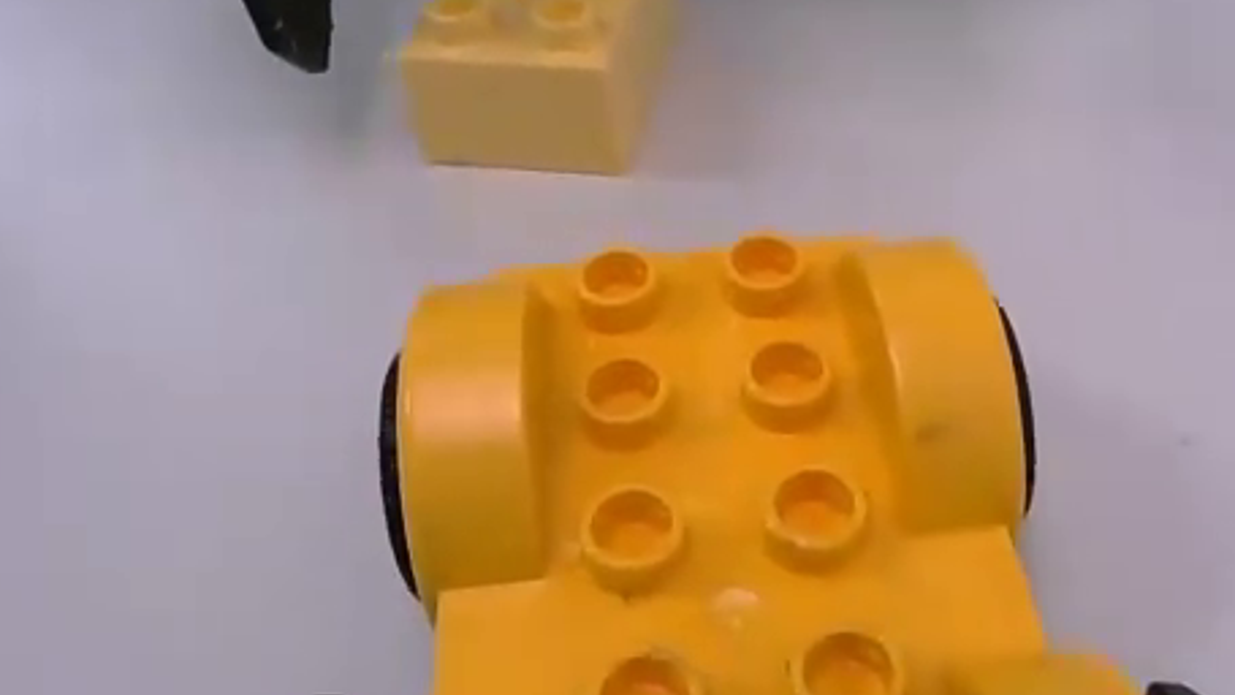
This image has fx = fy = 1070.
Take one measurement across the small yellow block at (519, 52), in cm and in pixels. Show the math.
Actual size ~ 4.2 cm
Edge pixels: (406, 46), (663, 61)
Apparent size = sqrt((663 - 406)**2 + (61 - 46)**2) = 257 px
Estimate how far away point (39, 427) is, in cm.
13.5
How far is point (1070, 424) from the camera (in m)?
0.130
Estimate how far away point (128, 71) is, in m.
0.191
